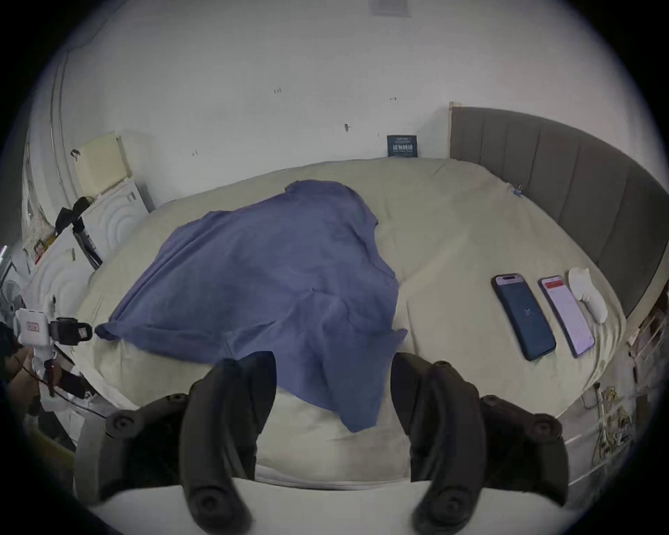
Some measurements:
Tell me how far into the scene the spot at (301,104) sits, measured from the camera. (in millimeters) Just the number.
812

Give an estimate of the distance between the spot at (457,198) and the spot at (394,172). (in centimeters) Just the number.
30.5

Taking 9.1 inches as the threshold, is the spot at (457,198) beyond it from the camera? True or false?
True.

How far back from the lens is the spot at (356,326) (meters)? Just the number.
0.226

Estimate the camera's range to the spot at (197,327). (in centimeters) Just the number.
24.4

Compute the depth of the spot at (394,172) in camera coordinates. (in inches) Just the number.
26.4

